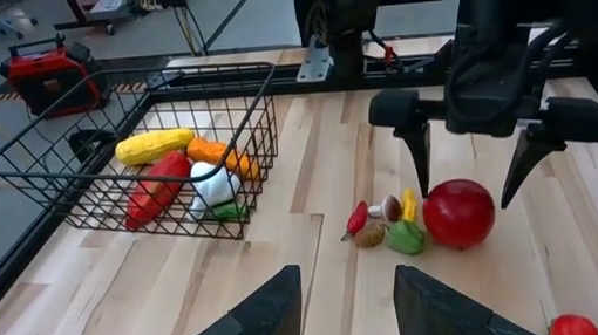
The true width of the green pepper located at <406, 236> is 3.6 cm.
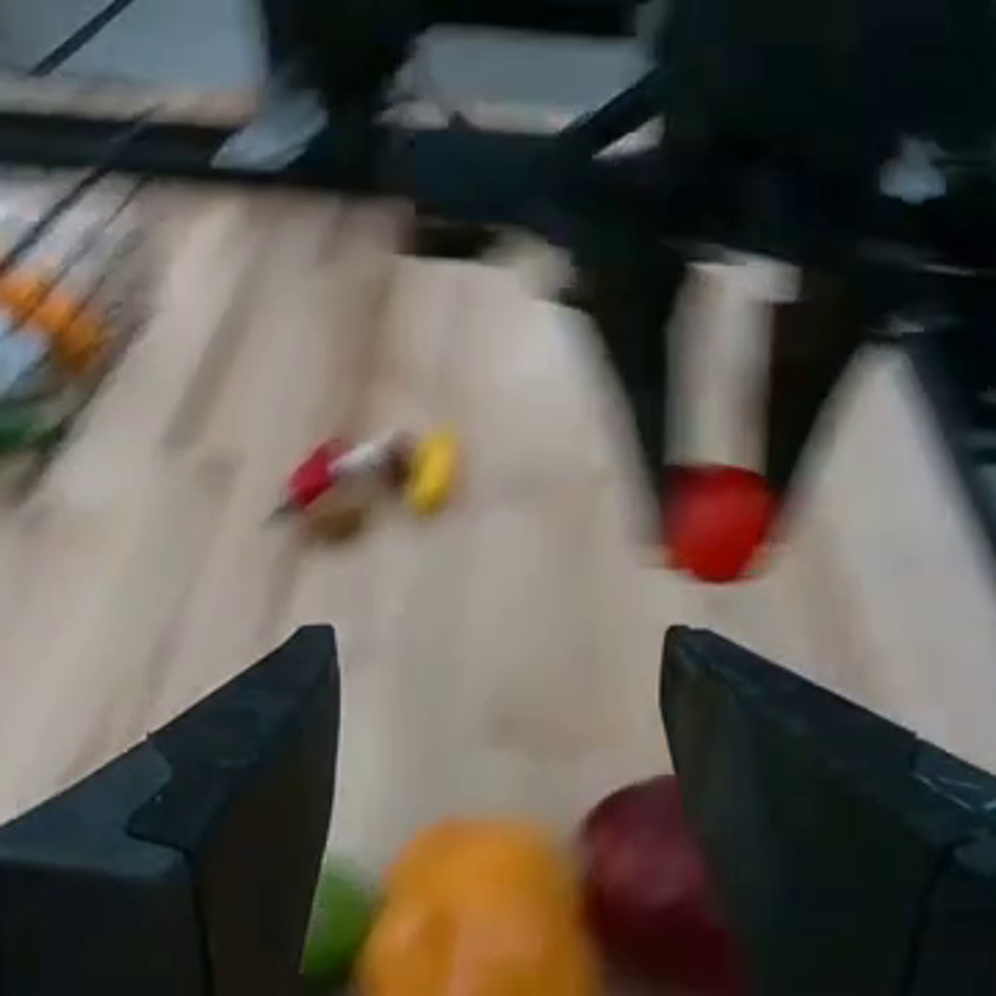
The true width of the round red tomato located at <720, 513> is 2.7 cm.
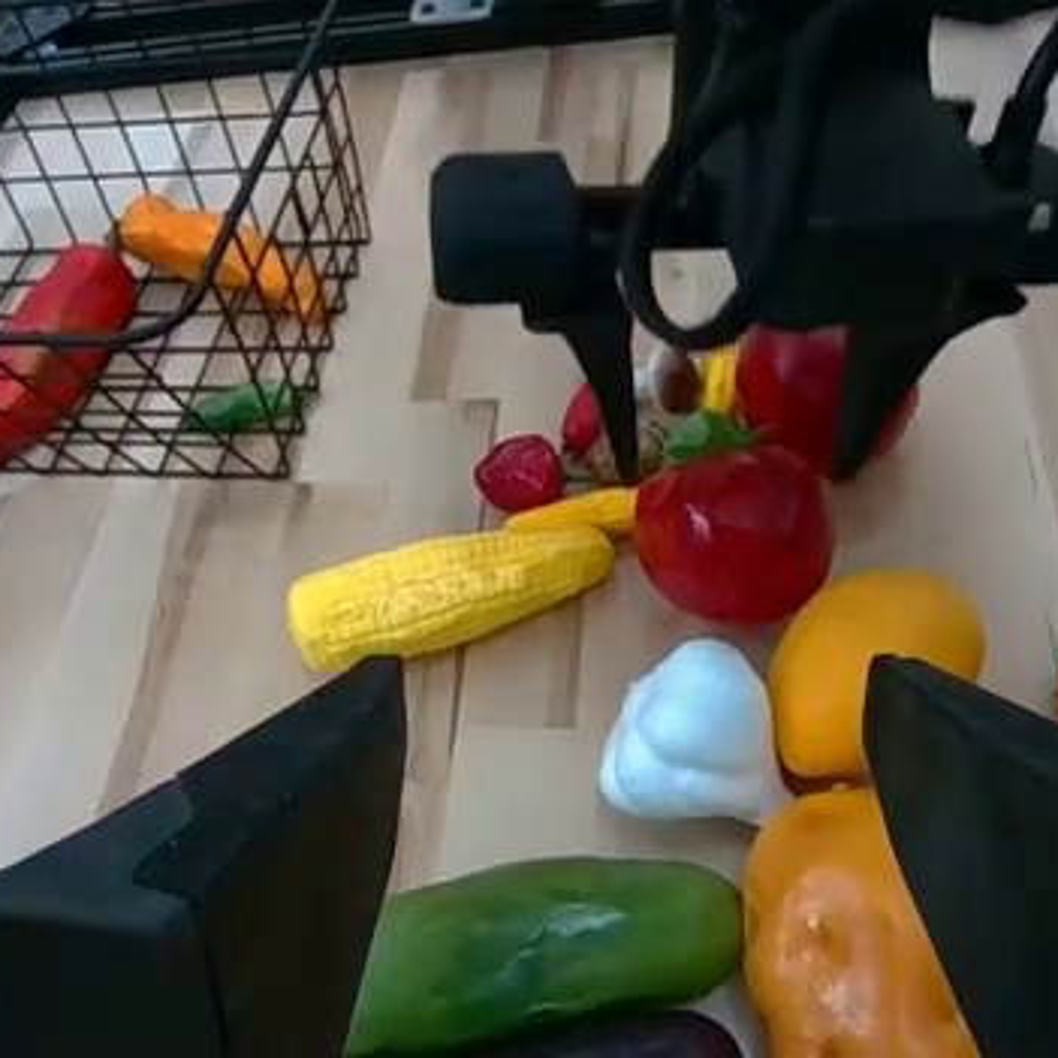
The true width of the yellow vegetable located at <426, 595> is 3.7 cm.
